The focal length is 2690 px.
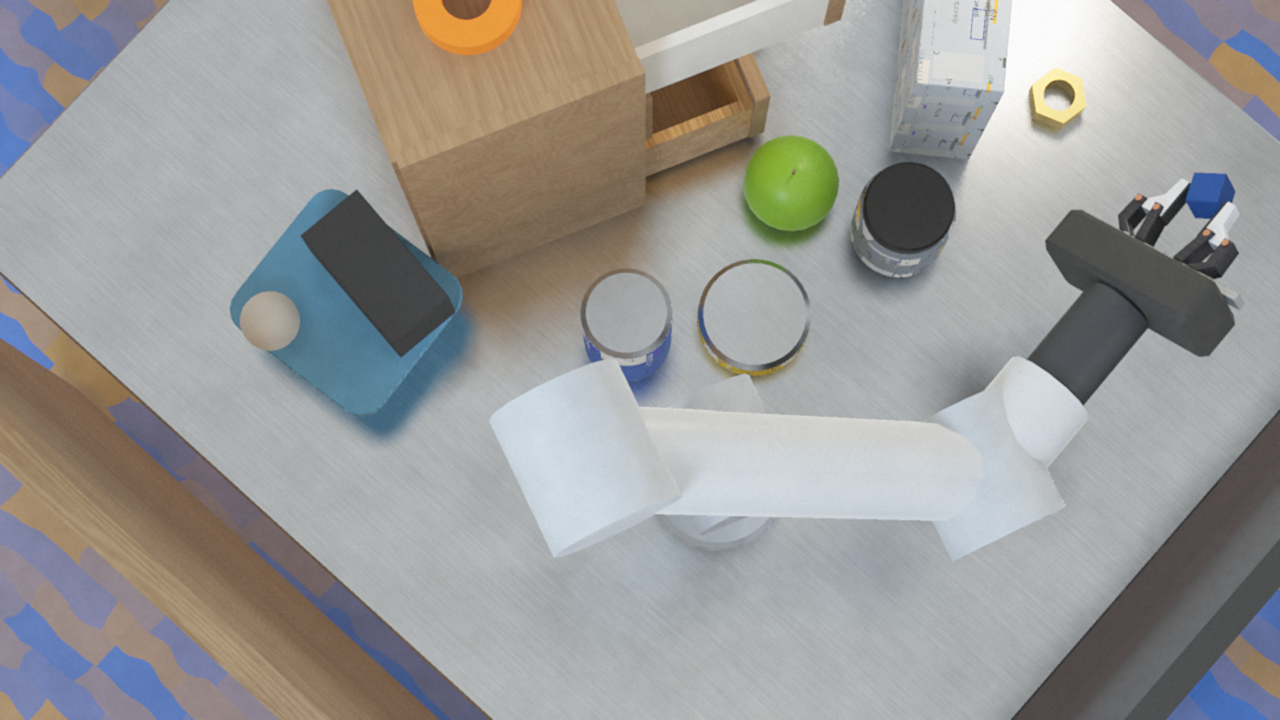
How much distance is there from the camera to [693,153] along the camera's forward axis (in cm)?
203.9

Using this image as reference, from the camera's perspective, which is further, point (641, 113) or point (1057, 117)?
point (1057, 117)

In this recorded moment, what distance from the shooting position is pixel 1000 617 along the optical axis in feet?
6.60

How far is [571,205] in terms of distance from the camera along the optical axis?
196.0 cm

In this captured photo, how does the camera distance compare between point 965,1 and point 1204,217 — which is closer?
point 1204,217

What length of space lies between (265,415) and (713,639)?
1.240 ft

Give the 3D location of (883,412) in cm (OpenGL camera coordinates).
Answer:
(18.4, -4.0, -203.6)

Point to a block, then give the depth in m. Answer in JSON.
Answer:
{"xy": [378, 273], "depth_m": 1.902}

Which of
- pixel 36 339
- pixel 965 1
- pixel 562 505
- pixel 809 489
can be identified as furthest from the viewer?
pixel 36 339

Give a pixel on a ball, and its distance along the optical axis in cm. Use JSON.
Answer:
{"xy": [269, 321], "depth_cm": 192.1}

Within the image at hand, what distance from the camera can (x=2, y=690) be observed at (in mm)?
2656

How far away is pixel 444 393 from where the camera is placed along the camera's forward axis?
6.689ft

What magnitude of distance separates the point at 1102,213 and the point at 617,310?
40.1cm

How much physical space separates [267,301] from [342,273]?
0.210 feet

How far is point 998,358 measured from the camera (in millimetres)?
2042

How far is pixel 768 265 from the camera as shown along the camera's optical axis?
6.618 feet

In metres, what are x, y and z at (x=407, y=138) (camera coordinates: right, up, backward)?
(-0.144, 0.137, -1.664)

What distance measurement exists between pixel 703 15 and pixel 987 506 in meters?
0.40

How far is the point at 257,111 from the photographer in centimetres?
207.2
